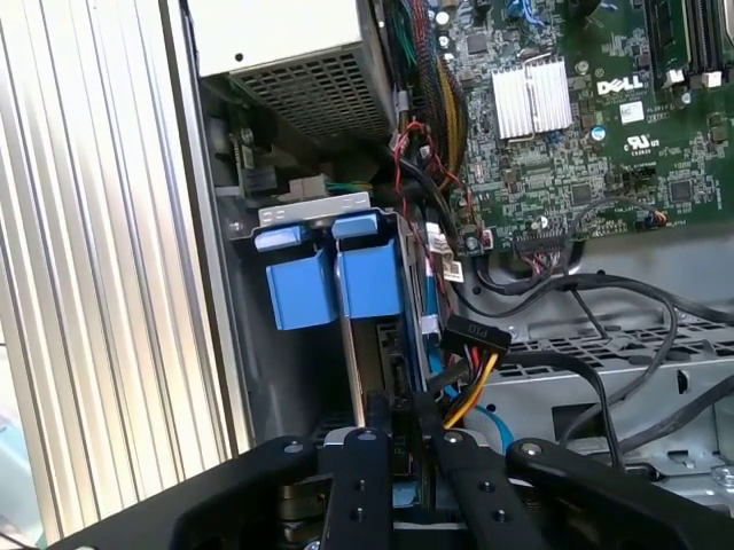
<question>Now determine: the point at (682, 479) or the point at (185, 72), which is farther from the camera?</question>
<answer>The point at (682, 479)</answer>
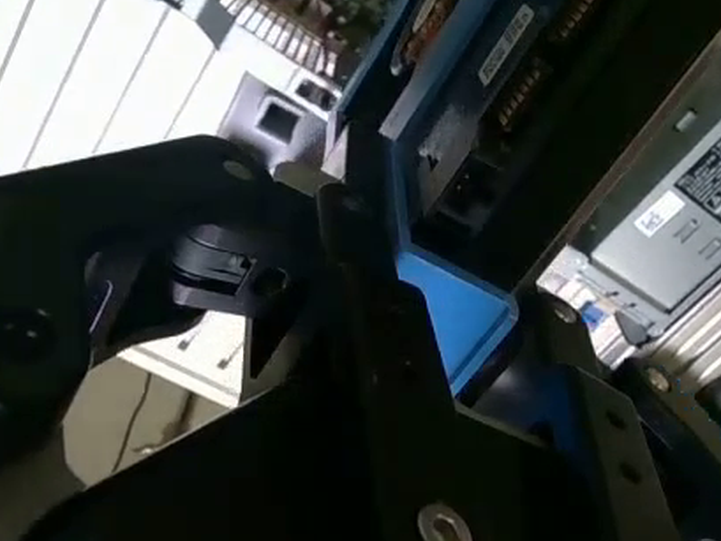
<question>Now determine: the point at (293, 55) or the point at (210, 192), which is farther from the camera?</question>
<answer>The point at (293, 55)</answer>
